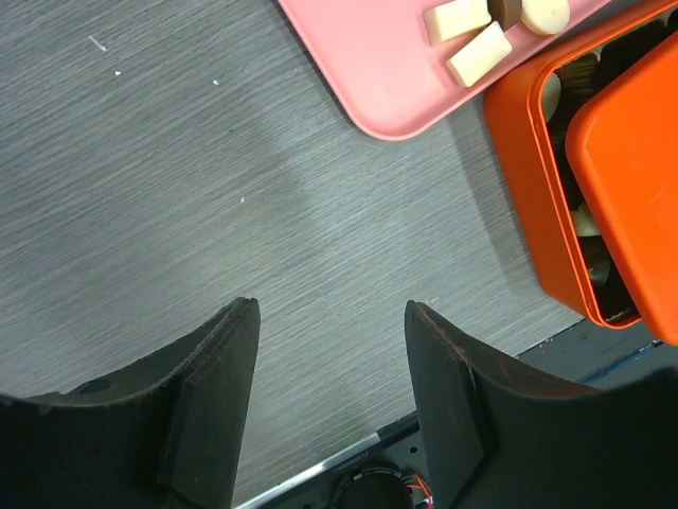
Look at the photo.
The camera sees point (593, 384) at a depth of 14.2 inches.
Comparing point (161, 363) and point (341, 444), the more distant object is point (341, 444).
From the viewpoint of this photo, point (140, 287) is 10.9 inches away.
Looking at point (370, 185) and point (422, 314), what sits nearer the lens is point (422, 314).
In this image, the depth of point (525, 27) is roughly 10.1 inches.
